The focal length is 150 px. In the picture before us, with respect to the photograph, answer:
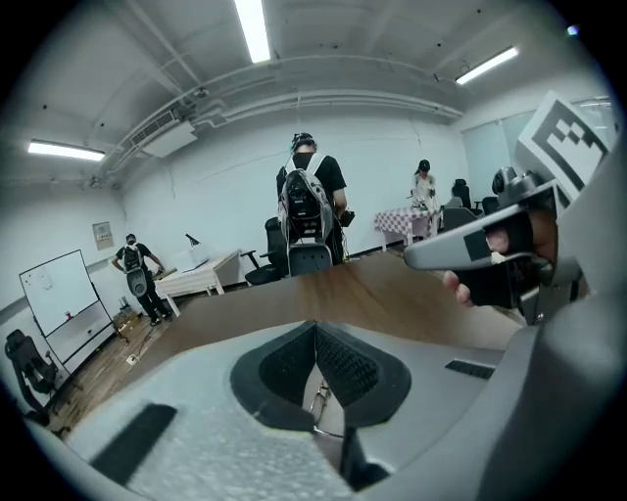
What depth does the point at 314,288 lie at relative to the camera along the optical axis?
2.063ft

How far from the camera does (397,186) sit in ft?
8.179

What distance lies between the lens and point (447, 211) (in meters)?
1.338

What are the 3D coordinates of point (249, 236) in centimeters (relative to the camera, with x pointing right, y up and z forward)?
(-108.1, 19.2, 240.2)

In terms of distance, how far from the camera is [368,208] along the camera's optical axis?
252.3 cm

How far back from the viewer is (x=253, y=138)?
2085 mm

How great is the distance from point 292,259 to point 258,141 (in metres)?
2.319

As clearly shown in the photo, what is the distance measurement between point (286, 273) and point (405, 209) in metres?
2.124

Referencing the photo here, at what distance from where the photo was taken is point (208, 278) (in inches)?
59.76

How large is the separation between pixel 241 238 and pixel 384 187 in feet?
8.919

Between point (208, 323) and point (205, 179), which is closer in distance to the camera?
point (208, 323)

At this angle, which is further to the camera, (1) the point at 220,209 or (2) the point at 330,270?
(1) the point at 220,209

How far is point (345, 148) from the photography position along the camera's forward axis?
7.437 feet

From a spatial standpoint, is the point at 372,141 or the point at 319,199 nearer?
the point at 319,199

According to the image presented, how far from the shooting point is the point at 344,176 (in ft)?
7.760

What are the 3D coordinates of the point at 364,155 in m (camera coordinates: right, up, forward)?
(0.928, 1.658, 2.319)

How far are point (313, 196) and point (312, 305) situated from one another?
1.952 ft

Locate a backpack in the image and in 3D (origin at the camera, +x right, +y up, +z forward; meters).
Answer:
(306, 201), at (-0.040, 0.277, 0.856)
